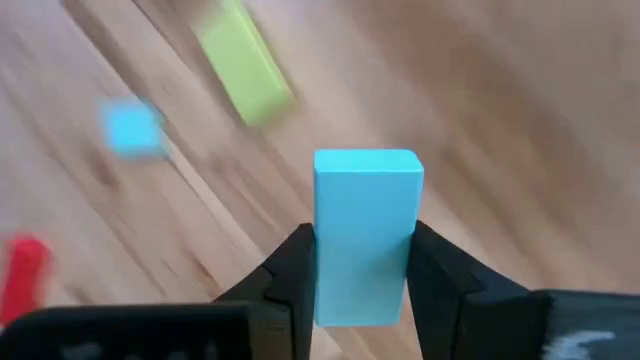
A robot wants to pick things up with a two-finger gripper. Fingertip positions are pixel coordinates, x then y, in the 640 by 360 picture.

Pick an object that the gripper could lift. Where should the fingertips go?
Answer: [[135, 94], [145, 169]]

